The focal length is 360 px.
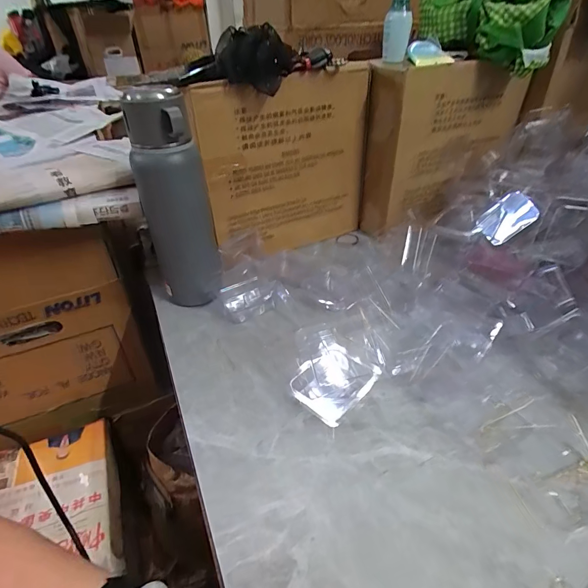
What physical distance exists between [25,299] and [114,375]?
27.2 cm

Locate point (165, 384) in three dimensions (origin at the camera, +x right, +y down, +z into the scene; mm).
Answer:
(-281, 199, 801)

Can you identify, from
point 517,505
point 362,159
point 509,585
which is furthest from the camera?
point 362,159

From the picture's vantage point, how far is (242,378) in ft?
1.411

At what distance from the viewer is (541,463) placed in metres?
0.337

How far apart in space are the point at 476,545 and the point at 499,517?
3.4cm

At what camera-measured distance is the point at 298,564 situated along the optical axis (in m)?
0.281

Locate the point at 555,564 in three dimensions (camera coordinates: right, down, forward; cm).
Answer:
(19.7, 20.4, 27.6)

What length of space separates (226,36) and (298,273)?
327 millimetres

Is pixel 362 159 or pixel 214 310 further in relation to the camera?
pixel 362 159

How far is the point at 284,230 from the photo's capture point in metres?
0.642

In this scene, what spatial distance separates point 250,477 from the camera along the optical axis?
337 mm

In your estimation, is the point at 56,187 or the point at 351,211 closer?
the point at 56,187

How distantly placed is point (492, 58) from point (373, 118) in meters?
0.184

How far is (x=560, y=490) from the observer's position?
31.8cm

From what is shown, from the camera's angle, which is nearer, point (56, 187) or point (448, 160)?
point (56, 187)

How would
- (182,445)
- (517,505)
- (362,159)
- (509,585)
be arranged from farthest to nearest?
(182,445) > (362,159) > (517,505) > (509,585)

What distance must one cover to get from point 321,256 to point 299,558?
416mm

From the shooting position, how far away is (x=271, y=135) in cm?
53.9

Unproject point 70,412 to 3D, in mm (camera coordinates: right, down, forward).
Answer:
(-442, 235, 722)

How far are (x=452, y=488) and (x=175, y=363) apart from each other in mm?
329

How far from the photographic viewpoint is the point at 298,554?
0.286m

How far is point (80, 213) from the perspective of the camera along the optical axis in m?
0.469
